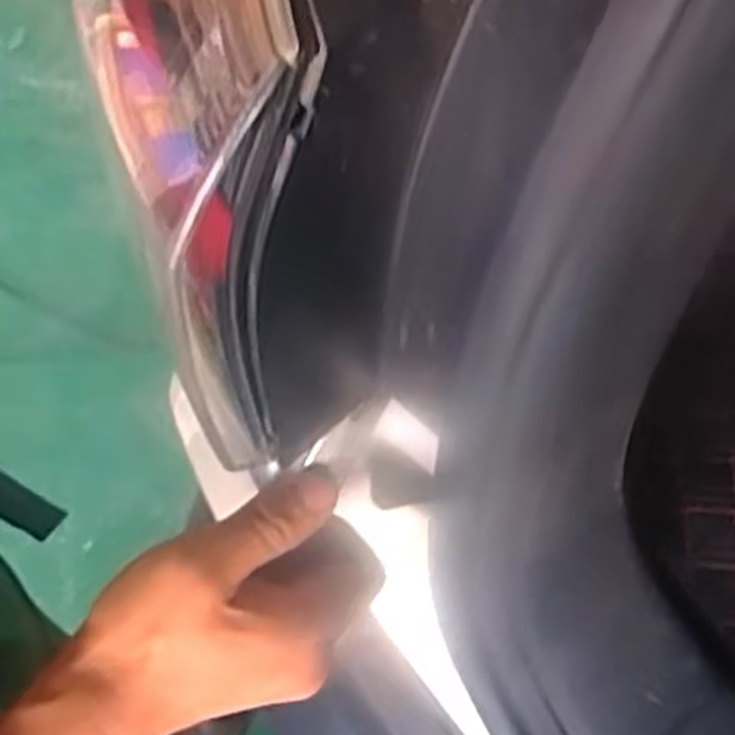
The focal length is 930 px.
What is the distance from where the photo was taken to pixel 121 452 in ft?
4.853

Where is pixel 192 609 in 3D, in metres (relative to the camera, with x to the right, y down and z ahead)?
(-0.061, 0.088, 0.337)

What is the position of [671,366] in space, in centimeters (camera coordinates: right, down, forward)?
(20.0, 0.0, 59.1)

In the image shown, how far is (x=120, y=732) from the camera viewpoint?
34.7cm

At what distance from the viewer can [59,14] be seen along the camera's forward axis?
1.772 metres

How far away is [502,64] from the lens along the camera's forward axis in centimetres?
25.4

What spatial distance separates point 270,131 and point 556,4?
0.256ft

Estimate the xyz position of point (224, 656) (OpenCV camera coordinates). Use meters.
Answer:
(-0.051, 0.107, 0.344)

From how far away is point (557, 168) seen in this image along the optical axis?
267mm

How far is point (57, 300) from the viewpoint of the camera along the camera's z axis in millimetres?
1591

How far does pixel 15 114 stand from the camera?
180.9 centimetres

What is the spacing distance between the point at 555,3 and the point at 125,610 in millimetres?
245

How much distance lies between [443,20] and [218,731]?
3.642ft

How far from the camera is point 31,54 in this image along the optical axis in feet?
5.884

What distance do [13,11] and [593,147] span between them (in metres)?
1.777

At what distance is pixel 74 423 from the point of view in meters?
1.496
